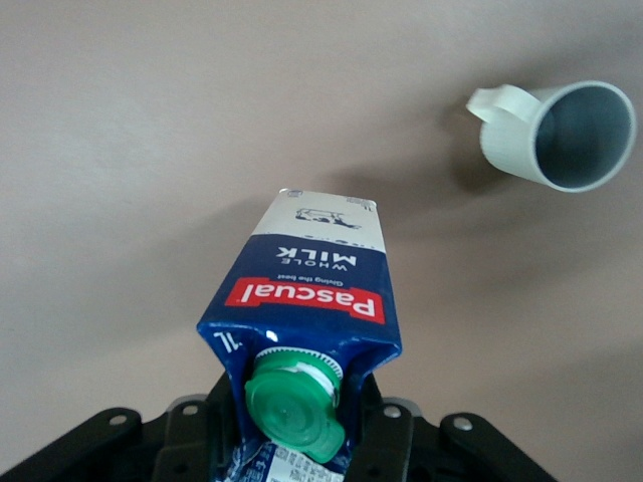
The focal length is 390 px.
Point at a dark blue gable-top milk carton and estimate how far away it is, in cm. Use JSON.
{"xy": [297, 323], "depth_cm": 12.3}
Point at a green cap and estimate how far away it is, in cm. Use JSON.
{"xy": [293, 387], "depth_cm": 11.7}
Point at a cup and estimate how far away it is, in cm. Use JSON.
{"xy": [564, 138], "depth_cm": 37.5}
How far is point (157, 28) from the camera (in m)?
0.342
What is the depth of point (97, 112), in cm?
36.2
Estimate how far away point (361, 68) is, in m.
0.361
